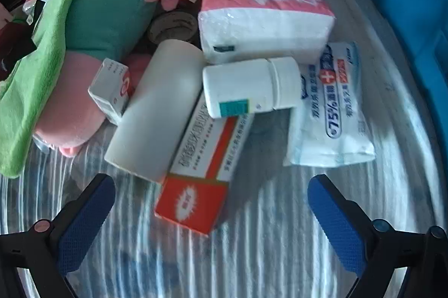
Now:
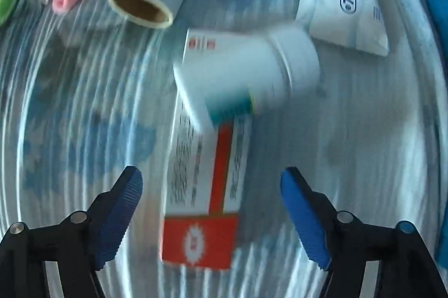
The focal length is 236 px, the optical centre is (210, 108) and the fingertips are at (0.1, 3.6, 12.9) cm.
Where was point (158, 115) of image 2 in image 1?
[178, 254]
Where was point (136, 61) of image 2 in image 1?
[151, 209]
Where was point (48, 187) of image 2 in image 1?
out of view
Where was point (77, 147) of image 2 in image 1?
[112, 277]
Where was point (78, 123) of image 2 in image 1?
[109, 260]
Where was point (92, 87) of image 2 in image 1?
[116, 232]
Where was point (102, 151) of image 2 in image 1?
[135, 281]
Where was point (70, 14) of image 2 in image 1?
[78, 159]
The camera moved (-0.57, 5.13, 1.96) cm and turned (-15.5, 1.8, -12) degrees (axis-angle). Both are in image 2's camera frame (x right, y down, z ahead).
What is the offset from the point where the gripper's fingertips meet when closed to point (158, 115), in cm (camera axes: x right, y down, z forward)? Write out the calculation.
Same point in image 1: (178, 254)
Lens distortion: too large to triangulate
Depth ~ 15.7 cm
Right of the camera = (x - centre x) * depth / focal length = (158 - 210) * 15.7 / 236 = -3.5 cm
Down from the camera = (y - centre y) * depth / focal length = (115 - 108) * 15.7 / 236 = 0.5 cm
From the fingertips = (right, down, depth) - fingertips = (-3.5, 0.5, 15.7) - (0.1, 3.6, 12.9) = (-3.6, -3.1, 2.8) cm
Would closing now pinch that exact spot? no
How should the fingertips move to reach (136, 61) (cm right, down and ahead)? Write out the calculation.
Same point in image 1: (151, 209)
Lens distortion: too large to triangulate
Depth ~ 16.4 cm
Right of the camera ~ -5.4 cm
Down from the camera ~ -3.4 cm
From the fingertips = (right, down, depth) - fingertips = (-5.4, -3.4, 16.4) - (0.1, 3.6, 12.9) = (-5.5, -7.0, 3.5) cm
Would closing now pinch that exact spot? no
